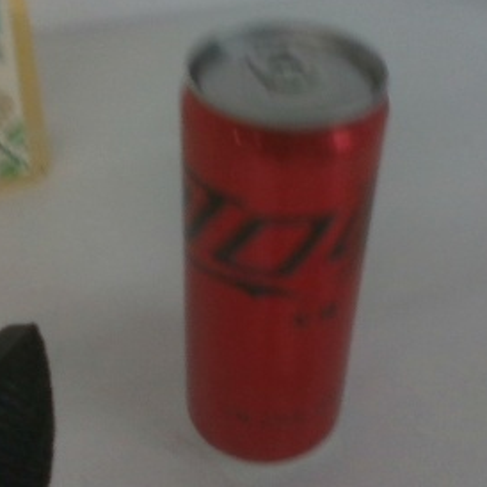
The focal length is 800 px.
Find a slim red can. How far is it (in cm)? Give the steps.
Pixel: (287, 84)
Edge pixels: (185, 242), (365, 242)
Size in the image = 365 − 185 = 180 px
True size ≈ 5.1 cm
Depth = focal length × true size ÷ size in the image = 800 × 5.1 ÷ 180 = 22.7 cm
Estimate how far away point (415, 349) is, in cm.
32.9
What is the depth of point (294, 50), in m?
0.227
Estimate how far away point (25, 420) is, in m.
0.106
